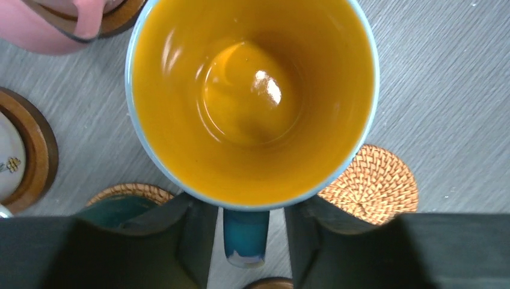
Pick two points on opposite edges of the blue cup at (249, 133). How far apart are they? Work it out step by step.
Actual span ≈ 7.7 cm
Edge pixels: (136, 133), (367, 133)
Apparent span = 367 − 136 = 231 px
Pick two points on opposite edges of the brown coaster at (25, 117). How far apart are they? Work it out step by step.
Actual span ≈ 8.4 cm
Edge pixels: (28, 101), (30, 205)
Apparent span = √((30 − 28)² + (205 − 101)²) = 104 px
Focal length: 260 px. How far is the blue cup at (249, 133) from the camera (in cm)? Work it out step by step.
Distance from the camera = focal length × actual span ÷ apparent span = 260 × 7.7 ÷ 231 = 8.7 cm
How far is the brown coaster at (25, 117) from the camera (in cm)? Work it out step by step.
Distance from the camera = focal length × actual span ÷ apparent span = 260 × 8.4 ÷ 104 = 21.0 cm
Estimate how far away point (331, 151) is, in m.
0.10
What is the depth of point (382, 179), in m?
0.21
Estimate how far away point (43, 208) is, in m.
0.22
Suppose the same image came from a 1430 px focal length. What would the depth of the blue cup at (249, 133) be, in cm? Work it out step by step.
Distance from the camera = focal length × actual span ÷ apparent span = 1430 × 7.7 ÷ 231 = 47.7 cm
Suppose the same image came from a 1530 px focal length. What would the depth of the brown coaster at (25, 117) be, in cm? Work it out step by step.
Distance from the camera = focal length × actual span ÷ apparent span = 1530 × 8.4 ÷ 104 = 123.6 cm
